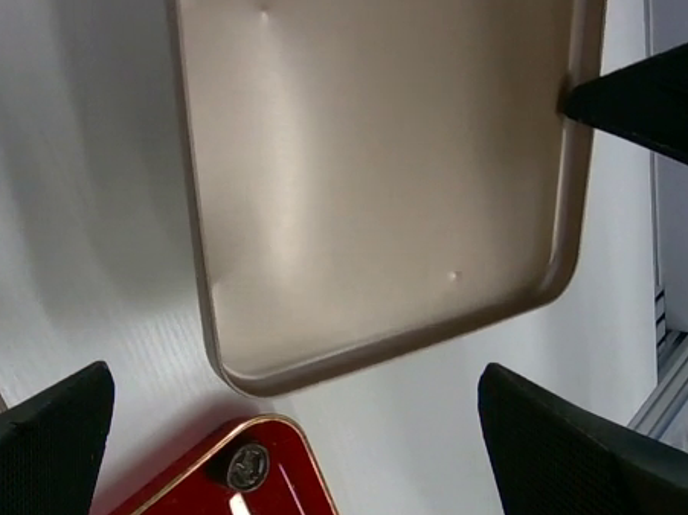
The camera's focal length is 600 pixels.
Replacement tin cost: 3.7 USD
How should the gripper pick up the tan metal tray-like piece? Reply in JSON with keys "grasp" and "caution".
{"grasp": "pinch it by the raised rim", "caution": "grip gently so the thin metal doesn't bend or dent"}
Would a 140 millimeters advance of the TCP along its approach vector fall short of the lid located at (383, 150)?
no
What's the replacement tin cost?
3.7 USD
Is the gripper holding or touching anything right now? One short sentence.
The dark finger at the upper right looks to be touching or overlapping the rim of the tan metal piece, but a firm grip isn't clear.
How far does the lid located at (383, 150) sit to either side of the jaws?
The lateral shift required before the jaws line up with the lid located at (383, 150) is 32 millimeters right.
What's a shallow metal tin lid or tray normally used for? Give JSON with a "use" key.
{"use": "covering a tin or holding small items"}
